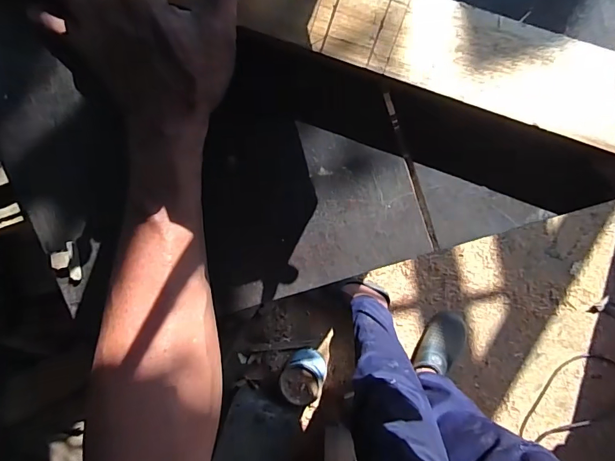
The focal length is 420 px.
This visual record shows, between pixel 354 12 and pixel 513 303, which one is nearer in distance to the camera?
pixel 354 12

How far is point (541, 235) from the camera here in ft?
3.589

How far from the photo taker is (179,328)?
0.852 ft

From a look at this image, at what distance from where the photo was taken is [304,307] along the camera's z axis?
1.210 meters

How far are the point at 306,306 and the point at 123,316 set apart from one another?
96.8cm

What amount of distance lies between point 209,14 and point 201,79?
36 mm

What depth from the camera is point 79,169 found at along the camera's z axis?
0.327 meters

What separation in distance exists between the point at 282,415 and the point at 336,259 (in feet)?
3.240

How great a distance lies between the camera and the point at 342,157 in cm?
29.2

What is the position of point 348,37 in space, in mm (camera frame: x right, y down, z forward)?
(25, -115, 250)

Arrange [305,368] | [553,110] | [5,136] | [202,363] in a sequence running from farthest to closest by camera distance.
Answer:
[305,368] → [5,136] → [202,363] → [553,110]

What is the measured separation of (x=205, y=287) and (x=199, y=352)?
0.136 ft

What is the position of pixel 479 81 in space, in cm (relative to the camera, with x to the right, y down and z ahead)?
(10.0, -8.7, 24.3)

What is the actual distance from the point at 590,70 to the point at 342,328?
1.070m

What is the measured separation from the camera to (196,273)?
273 mm

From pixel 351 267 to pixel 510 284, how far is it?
0.966 m

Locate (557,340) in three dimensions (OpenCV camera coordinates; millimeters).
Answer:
(674, 297, 1124)

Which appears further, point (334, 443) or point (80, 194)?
point (334, 443)

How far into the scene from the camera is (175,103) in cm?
24.8

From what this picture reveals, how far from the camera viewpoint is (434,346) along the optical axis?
111.8 cm

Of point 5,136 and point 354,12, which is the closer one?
point 354,12

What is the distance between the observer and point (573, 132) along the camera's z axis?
0.795 feet

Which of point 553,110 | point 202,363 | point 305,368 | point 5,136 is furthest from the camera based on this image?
point 305,368
